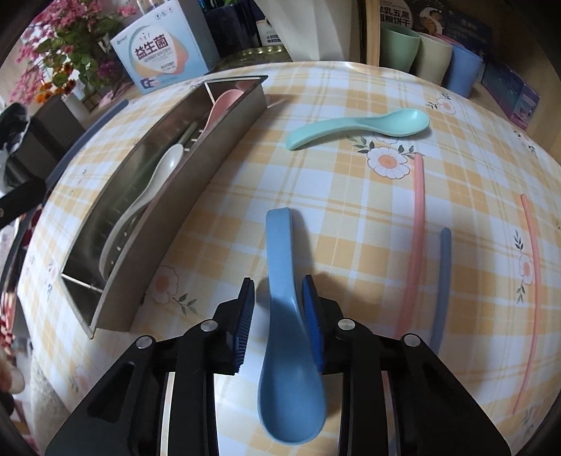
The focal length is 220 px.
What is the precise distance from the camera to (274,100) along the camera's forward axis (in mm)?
226

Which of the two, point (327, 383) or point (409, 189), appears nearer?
point (327, 383)

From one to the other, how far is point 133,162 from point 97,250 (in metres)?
0.096

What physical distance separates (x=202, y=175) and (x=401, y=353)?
0.178m

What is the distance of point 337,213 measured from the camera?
0.480ft

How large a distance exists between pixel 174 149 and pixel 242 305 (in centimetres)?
16.6

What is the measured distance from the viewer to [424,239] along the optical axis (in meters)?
0.126

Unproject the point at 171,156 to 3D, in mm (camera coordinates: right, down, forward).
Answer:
(-101, -73, 180)

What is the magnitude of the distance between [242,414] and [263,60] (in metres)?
0.567

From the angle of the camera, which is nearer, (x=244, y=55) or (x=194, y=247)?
(x=194, y=247)

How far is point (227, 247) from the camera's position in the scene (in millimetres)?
149

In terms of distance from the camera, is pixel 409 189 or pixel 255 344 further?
pixel 409 189

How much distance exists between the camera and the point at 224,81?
0.207m

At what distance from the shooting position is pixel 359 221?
141 millimetres

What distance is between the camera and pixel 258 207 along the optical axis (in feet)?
0.524

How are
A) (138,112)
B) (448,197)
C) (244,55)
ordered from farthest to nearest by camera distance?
(244,55) → (138,112) → (448,197)

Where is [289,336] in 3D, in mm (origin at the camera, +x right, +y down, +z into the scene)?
(6, 52, 101)

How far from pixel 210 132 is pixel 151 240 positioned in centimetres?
9.4

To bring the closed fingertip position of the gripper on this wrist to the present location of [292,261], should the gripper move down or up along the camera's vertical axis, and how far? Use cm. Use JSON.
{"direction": "up", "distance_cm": 2.0}

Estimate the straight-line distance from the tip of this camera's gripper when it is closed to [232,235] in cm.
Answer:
5.3

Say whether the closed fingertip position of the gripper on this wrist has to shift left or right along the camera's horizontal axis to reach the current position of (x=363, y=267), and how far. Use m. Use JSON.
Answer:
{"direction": "right", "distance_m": 0.053}

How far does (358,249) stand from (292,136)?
11.2 centimetres

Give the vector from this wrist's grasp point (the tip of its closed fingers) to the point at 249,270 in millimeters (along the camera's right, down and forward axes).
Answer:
(-19, -12, 10)

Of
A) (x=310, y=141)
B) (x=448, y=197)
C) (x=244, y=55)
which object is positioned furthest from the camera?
(x=244, y=55)

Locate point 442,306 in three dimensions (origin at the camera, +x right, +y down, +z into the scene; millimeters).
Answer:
(107, 47, 103)

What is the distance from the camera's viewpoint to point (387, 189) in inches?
5.82

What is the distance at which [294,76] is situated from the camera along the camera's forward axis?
0.804ft
